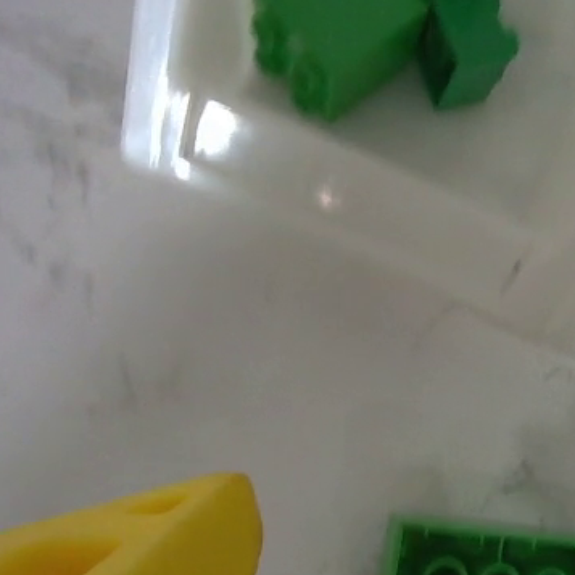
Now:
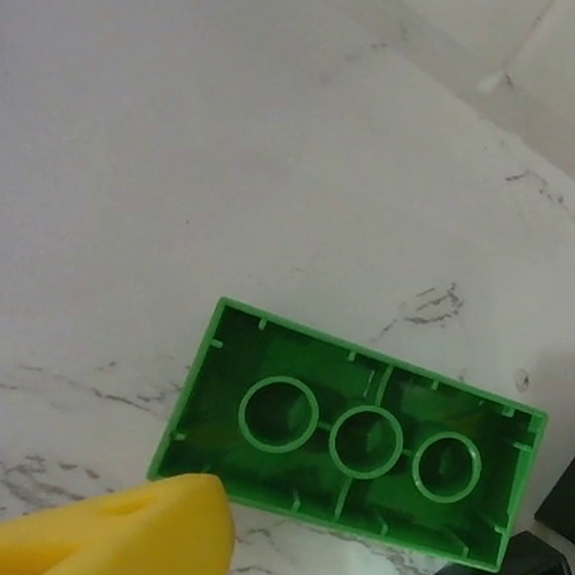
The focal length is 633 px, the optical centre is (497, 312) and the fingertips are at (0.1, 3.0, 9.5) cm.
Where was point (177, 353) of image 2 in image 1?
[363, 550]
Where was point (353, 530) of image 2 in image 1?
out of view
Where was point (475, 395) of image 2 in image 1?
[559, 545]
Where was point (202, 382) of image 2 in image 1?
out of view
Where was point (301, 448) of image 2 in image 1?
out of view
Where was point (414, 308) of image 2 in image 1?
[502, 480]
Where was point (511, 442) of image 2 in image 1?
out of view
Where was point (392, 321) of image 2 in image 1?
[490, 493]
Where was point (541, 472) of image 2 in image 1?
out of view
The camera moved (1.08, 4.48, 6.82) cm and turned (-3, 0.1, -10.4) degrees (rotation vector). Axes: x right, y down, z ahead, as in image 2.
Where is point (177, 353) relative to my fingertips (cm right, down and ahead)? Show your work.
In image 1: (363, 550)
Lens distortion: small
Corrected for the turn = (363, 550) rotated by (3, -0.1, 10.4) degrees = (327, 486)
Disparity in x = 327 - 177 = 150 px
Pixels from centre = 327 - 497 = -170 px
Depth = (focal length × move right - pixels from centre × move ahead) / disparity = (633 × 1.08 - (-170) × 6.82) / 150 = (683.64 - (-1159.4)) / 150 = 1843.04 / 150 = 12.3 cm
Right of the camera = (x - centre x) × depth / focal length = (177 - 497) × 12.3 / 633 = -6.2 cm
Down from the camera = (y - centre y) × depth / focal length = (353 - 312) × 12.3 / 633 = 0.8 cm
From the fingertips = (right, down, depth) - fingertips = (-6.2, 0.8, 12.3) - (0.1, 3.0, 9.5) = (-6.3, -2.2, 2.8) cm
Between the fingers? no
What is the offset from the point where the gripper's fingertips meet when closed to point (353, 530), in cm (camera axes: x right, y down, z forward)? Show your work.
In image 1: out of view, so can't triangulate
Estimated depth ≈ 11.0 cm
Right of the camera = (x - centre x) × depth / focal length = (353 - 497) × 11.0 / 633 = -2.5 cm
Down from the camera = (y - centre y) × depth / focal length = (530 - 312) × 11.0 / 633 = 3.8 cm
From the fingertips = (right, down, depth) - fingertips = (-2.5, 3.8, 11.0) - (0.1, 3.0, 9.5) = (-2.6, 0.8, 1.5) cm
Between the fingers? maybe
